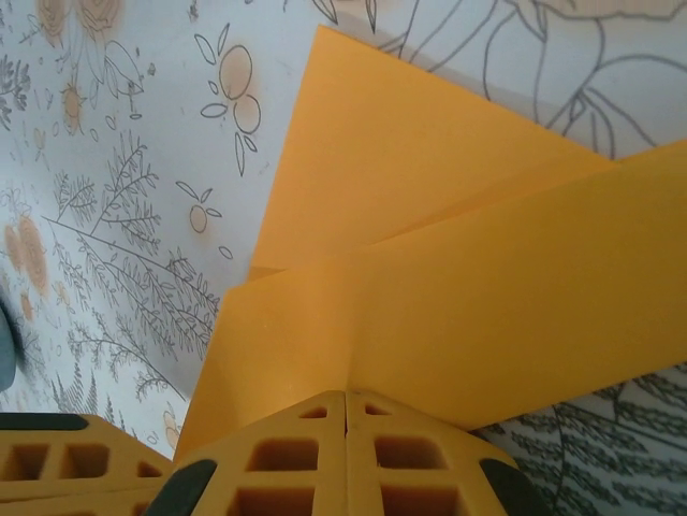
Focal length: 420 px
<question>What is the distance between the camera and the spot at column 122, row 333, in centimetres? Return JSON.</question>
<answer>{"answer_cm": 17.4}</answer>
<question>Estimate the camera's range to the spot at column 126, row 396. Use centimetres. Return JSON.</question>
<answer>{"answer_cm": 18.7}</answer>
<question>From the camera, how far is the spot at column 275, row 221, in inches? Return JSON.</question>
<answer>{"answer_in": 3.8}</answer>
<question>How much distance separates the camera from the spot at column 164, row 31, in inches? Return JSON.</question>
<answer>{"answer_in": 4.5}</answer>
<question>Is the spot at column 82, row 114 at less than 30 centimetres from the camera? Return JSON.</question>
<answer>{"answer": true}</answer>
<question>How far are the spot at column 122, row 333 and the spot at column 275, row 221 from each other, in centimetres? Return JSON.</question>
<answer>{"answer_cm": 11.5}</answer>
